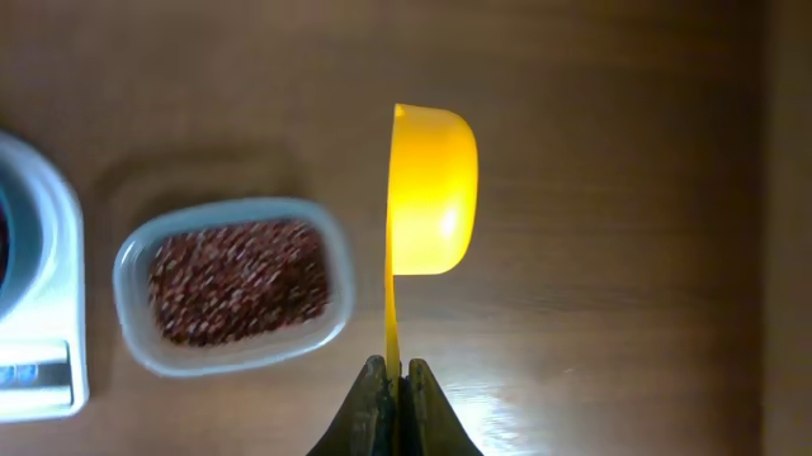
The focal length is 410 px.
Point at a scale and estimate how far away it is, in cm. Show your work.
Position in the image: (43, 361)
Edge pixels: (44, 160), (44, 418)
Apparent size = 418 - 160 = 258 px
Actual size ≈ 20.4 cm
Depth = focal length × actual size / apparent size = 410 × 20.4 / 258 = 32.4 cm
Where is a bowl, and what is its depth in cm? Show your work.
Position in the image: (173, 360)
Edge pixels: (117, 305), (351, 264)
Apparent size = √((351 - 117)² + (305 - 264)²) = 238 px
Actual size ≈ 16.4 cm
Depth = focal length × actual size / apparent size = 410 × 16.4 / 238 = 28.3 cm
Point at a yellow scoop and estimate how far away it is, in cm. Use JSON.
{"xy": [433, 162], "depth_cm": 12.3}
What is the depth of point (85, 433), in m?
0.342
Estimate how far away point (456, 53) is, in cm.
41.4
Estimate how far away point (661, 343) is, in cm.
46.9
